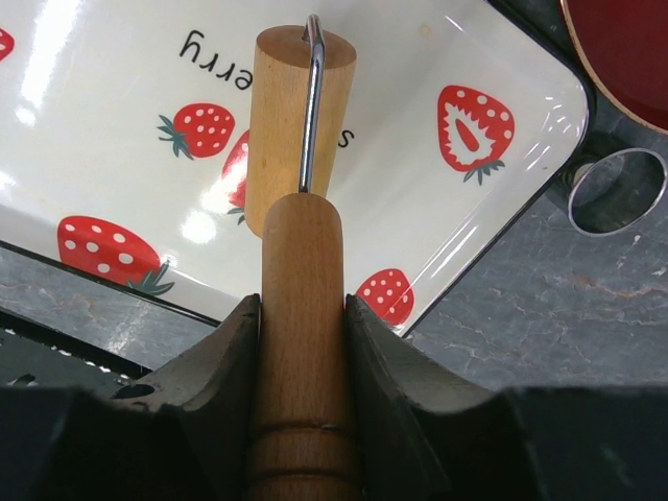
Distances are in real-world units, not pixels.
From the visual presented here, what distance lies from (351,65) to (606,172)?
0.21m

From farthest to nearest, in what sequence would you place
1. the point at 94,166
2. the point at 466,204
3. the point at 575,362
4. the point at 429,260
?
the point at 575,362
the point at 429,260
the point at 466,204
the point at 94,166

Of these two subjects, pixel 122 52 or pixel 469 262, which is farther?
pixel 469 262

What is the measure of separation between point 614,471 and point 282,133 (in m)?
0.17

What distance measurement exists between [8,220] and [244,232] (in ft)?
0.48

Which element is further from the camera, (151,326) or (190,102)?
(151,326)

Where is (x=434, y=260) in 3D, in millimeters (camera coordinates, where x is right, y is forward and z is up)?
(73, 335, -7)

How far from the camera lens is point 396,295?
0.35 metres

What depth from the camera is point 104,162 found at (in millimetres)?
261

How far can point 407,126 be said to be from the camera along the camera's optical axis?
277mm

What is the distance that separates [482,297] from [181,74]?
27.4 cm

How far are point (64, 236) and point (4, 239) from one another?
1.37 inches

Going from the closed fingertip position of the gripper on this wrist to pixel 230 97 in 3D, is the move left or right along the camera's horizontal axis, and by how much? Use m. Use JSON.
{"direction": "left", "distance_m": 0.049}

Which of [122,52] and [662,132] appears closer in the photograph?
[122,52]

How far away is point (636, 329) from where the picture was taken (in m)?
0.41

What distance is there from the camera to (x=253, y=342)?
0.360ft

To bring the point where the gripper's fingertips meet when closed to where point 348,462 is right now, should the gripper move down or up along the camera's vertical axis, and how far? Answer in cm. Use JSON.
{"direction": "down", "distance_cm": 2.9}

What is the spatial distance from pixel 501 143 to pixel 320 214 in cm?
18.5

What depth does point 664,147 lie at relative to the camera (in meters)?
0.31

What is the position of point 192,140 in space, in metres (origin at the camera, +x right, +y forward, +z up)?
(-0.083, 0.261, 0.065)

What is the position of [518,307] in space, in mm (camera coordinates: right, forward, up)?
(151, 379, -47)

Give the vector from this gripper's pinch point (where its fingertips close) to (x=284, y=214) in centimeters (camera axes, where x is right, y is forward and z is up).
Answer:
(-0.7, 0.3, 3.0)

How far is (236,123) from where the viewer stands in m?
0.26

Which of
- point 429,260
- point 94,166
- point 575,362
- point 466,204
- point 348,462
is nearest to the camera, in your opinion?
point 348,462

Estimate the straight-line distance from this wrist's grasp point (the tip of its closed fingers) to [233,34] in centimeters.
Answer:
16.2

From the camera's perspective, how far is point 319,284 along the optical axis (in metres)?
0.13

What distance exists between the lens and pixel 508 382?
43.3 cm
